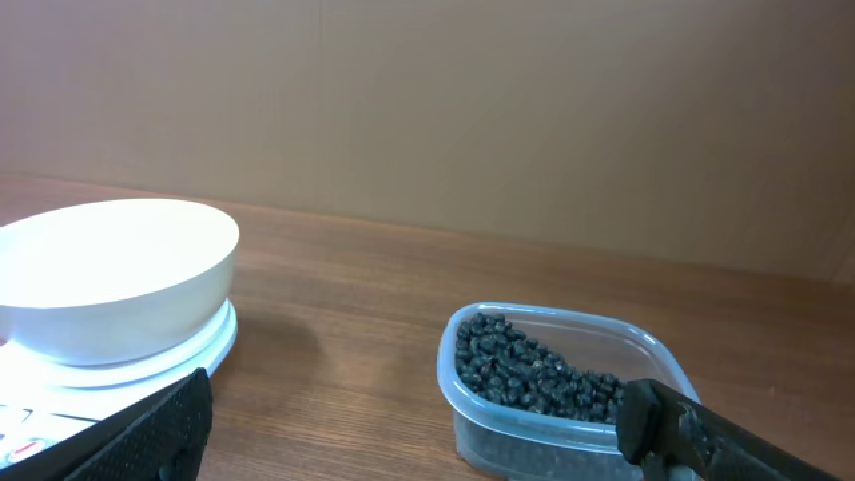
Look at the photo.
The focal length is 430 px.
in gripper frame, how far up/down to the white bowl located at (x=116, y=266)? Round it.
10 centimeters down.
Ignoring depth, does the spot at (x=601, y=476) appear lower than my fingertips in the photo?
Yes.
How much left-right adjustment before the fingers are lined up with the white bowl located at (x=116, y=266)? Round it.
26 centimeters left.
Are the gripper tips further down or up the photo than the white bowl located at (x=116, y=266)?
Down.
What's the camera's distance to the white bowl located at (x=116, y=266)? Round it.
Approximately 37 centimeters.
